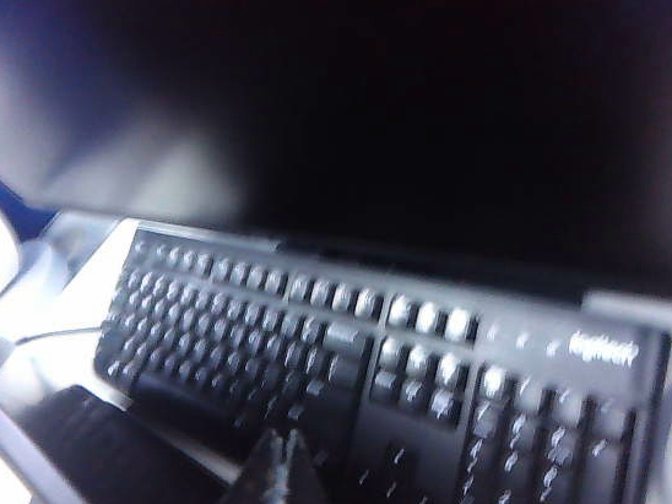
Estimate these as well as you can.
[INFO] the separate black keyboard at x=440, y=400 left or right of hand: Right
[INFO] TCP approach distance the separate black keyboard at x=440, y=400: 16.2 centimetres
